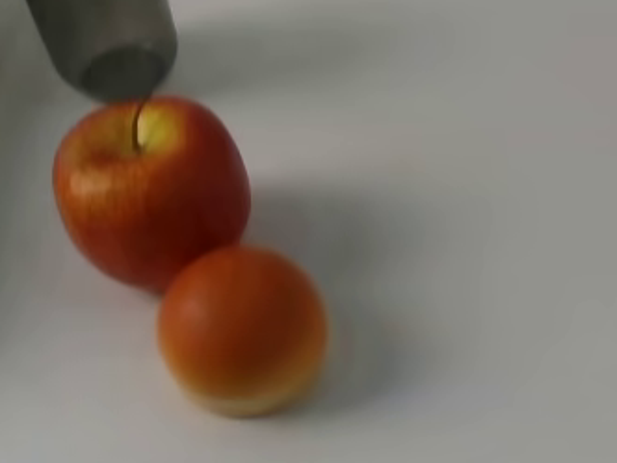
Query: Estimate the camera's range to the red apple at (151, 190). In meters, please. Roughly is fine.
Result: The red apple at (151, 190) sits about 0.44 m away.
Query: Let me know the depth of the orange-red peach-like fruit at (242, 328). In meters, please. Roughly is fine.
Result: 0.41 m, roughly.
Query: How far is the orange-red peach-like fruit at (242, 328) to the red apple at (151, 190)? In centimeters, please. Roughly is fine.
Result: That's roughly 7 cm.
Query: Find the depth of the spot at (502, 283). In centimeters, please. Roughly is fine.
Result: The depth is 47 cm.
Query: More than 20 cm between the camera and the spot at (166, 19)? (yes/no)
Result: yes
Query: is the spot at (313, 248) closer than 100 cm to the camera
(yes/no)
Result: yes
